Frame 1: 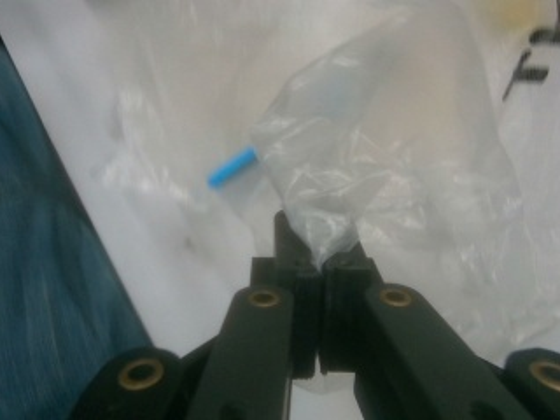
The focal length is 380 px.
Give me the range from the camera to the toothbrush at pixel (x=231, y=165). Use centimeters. 25.8
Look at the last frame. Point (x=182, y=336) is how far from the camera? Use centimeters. 21.9
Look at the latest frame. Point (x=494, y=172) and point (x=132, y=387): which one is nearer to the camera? point (x=132, y=387)
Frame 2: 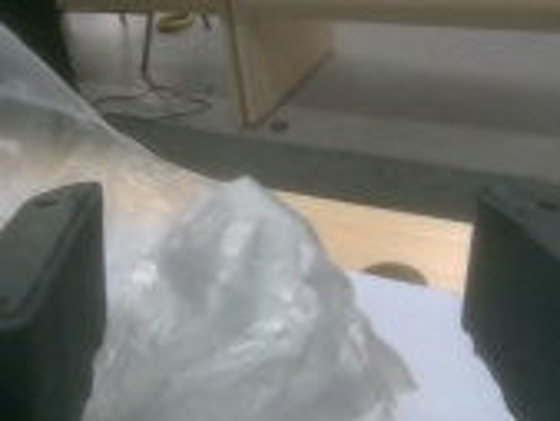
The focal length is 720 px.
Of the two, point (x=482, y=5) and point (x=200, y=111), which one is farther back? point (x=200, y=111)
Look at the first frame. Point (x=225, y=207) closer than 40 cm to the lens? Yes.
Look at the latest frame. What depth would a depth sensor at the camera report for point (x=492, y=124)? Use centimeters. 196.4
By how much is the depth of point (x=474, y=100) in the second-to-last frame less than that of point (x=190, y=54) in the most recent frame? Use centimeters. 215.2
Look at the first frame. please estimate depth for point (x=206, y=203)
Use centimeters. 25.2
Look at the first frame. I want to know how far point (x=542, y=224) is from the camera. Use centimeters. 24.0
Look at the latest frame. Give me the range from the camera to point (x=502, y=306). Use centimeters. 9.7
